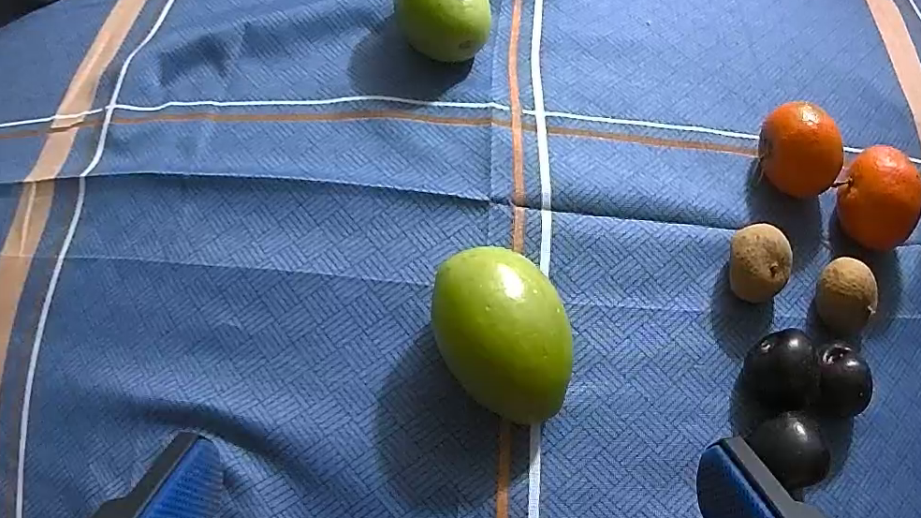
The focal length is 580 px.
Quick one: is the green apple @ [499, 318] under 9 centimetres wide?
Yes
Give me a length estimate for the green apple @ [499, 318]. Answer in a sentence.
Based on the photo, the length of the green apple @ [499, 318] is estimated at 5.4 centimetres.
Between the green apple @ [499, 318] and the small orange @ [878, 207], how far is it? Answer in a sentence.
In the real scene, the small orange @ [878, 207] and the green apple @ [499, 318] are separated by 14.8 centimetres, point to point.
